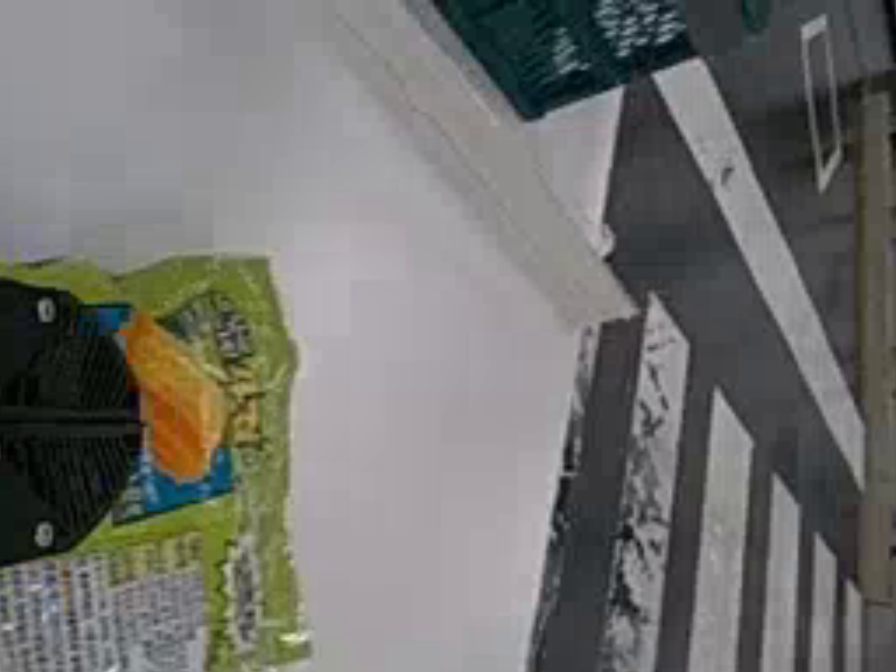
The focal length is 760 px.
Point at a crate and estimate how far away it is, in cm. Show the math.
Position in the image: (558, 47)
Edges: (477, 59), (687, 59)
Size in pixels = 687 - 477 = 210 px
Real size ~ 13.1 cm
Distance = focal length * real size / size in pixels = 760 * 13.1 / 210 = 47.4 cm
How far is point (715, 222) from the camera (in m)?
3.370
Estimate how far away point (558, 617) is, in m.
2.073
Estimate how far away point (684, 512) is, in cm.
284.7
